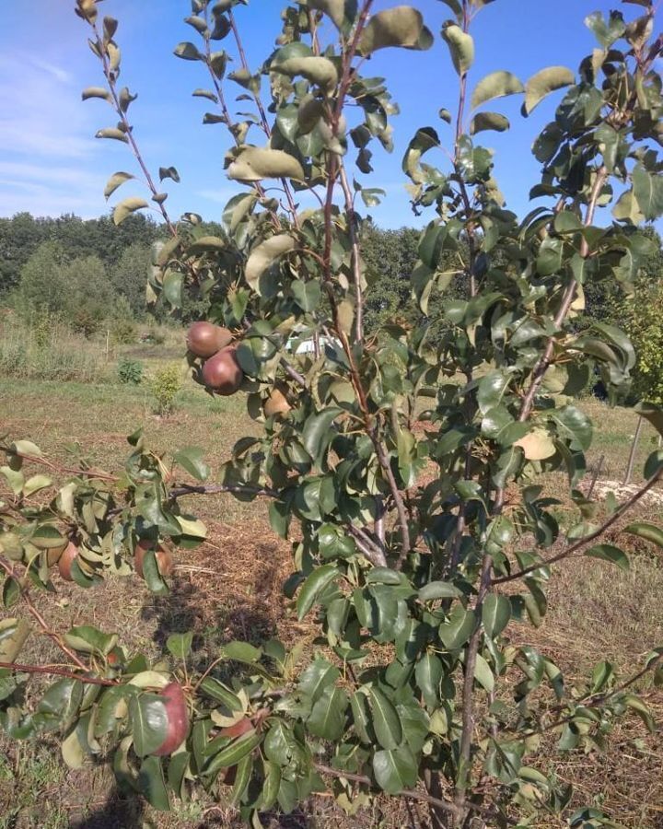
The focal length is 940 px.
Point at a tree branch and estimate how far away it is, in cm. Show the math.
Position in the image: (564, 305)
Edge pixels: (524, 421), (605, 169)
Span in the image = √((605 - 524)² + (421 - 169)²) = 265 px
Real span ≈ 33.3 cm
Distance from the camera = focal length · real span / span in the image = 940 · 33.3 / 265 = 118.1 cm
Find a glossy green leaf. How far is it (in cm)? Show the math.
Position in the image: (392, 29)
Edge pixels: (359, 41), (423, 19)
Span in the image = √((423 - 359)² + (41 - 19)²) = 68 px
Real span ≈ 6.6 cm
Distance from the camera = focal length · real span / span in the image = 940 · 6.6 / 68 = 91.2 cm
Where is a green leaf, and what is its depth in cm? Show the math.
Position in the image: (264, 165)
Edge pixels: (230, 165), (301, 166)
Span in the image = √((301 - 230)² + (166 - 165)²) = 71 px
Real span ≈ 7.6 cm
Distance from the camera = focal length · real span / span in the image = 940 · 7.6 / 71 = 100.6 cm
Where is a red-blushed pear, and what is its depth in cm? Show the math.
Position in the image: (174, 718)
Edge pixels: (171, 753), (177, 683)
Span in the image = √((177 - 171)² + (753 - 683)²) = 70 px
Real span ≈ 8.3 cm
Distance from the camera = focal length · real span / span in the image = 940 · 8.3 / 70 = 111.5 cm
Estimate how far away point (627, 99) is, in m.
1.128
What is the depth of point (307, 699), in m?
1.132
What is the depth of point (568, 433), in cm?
112.6
